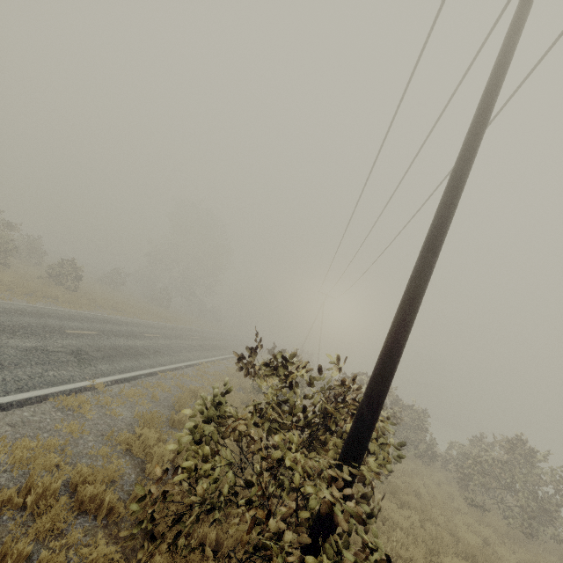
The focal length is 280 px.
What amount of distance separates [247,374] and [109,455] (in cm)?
354

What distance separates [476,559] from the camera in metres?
8.02

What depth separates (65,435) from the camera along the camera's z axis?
18.9ft

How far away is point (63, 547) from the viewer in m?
3.67

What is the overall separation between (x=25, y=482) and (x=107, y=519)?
1.29m

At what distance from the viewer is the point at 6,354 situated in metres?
7.48

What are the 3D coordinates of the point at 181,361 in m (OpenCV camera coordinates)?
(-5.32, 4.29, 14.99)

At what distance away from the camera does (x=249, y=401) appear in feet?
45.9

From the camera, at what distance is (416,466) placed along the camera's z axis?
13.7 m

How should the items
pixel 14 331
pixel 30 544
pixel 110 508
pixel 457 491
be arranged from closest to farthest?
pixel 30 544, pixel 110 508, pixel 14 331, pixel 457 491

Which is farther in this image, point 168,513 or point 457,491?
point 457,491

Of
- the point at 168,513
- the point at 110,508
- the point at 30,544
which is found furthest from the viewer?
the point at 168,513

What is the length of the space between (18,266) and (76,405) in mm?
22517

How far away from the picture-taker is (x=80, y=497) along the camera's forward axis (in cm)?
427

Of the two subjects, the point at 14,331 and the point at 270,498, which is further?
the point at 14,331

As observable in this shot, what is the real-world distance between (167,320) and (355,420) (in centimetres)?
2939

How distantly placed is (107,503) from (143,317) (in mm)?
23806

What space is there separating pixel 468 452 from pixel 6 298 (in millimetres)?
25069

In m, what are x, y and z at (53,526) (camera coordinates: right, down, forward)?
(-3.00, 3.22, 3.71)

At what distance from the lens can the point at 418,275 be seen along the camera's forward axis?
3.82 metres

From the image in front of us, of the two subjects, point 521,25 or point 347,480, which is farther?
point 521,25

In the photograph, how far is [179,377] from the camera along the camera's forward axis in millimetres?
12398
